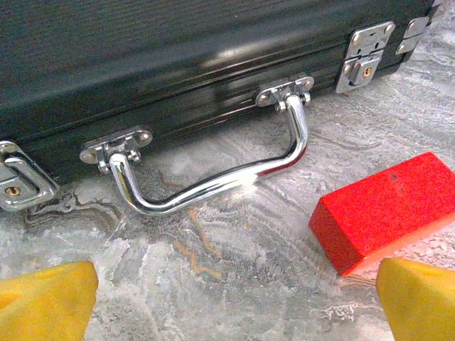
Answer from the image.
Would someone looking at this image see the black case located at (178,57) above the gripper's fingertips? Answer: yes
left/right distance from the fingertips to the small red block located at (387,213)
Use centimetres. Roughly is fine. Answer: right 6
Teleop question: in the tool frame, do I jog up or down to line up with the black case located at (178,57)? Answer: up
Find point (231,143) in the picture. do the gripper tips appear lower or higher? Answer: lower
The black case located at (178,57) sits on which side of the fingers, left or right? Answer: left
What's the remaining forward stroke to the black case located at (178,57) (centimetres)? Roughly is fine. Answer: 6
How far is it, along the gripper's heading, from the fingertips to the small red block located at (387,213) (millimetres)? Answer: 26
